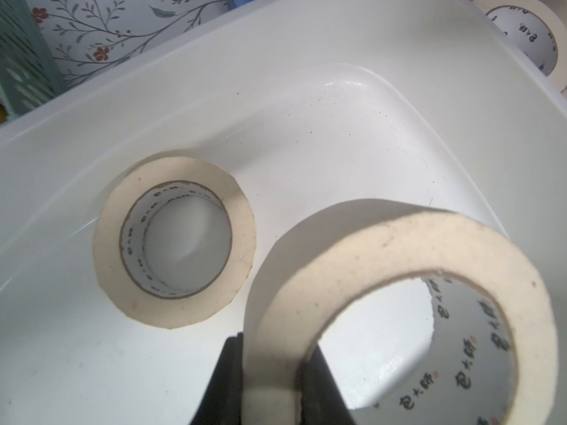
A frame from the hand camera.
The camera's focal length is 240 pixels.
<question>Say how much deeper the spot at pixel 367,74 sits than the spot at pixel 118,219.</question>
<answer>3.1 inches</answer>
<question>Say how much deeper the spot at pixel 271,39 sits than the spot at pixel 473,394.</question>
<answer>2.6 inches</answer>
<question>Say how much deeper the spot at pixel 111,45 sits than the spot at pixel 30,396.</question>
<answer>2.3 inches</answer>
